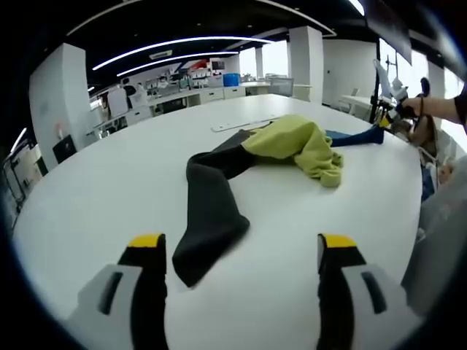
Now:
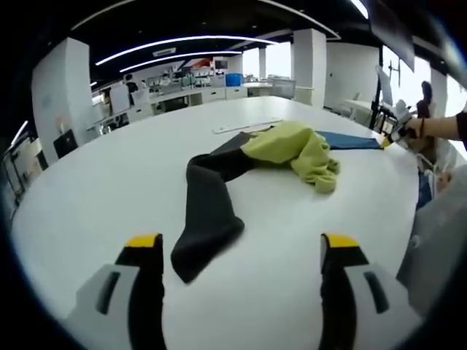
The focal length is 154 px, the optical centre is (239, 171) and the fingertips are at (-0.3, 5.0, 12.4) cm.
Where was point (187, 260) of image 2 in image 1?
[190, 262]
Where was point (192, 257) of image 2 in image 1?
[195, 258]
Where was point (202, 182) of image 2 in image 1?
[203, 180]
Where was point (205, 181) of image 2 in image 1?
[206, 180]
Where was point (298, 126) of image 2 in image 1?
[300, 120]
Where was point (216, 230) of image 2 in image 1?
[218, 229]
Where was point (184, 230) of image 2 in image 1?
[186, 231]
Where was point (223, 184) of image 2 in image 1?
[226, 181]
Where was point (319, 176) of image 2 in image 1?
[325, 170]
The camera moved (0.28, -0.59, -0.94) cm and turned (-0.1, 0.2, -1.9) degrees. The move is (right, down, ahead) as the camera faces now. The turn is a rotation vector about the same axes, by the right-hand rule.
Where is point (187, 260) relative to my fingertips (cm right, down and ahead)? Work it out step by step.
Match in image 1: (190, 262)
Lens distortion: too large to triangulate
Estimated depth ~ 14.6 cm
Right of the camera ~ -5.9 cm
Down from the camera ~ 10.1 cm
From the fingertips = (right, down, depth) - fingertips = (-5.9, 10.1, 14.6) - (-0.3, 5.0, 12.4) = (-5.6, 5.1, 2.2) cm
Is that point where the fingertips would close? no
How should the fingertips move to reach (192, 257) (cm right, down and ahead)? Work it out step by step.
Match in image 1: (195, 258)
Lens distortion: too large to triangulate
Estimated depth ~ 15.1 cm
Right of the camera ~ -5.5 cm
Down from the camera ~ 9.8 cm
From the fingertips = (right, down, depth) - fingertips = (-5.5, 9.8, 15.1) - (-0.3, 5.0, 12.4) = (-5.2, 4.8, 2.7) cm
Is that point where the fingertips would close? no
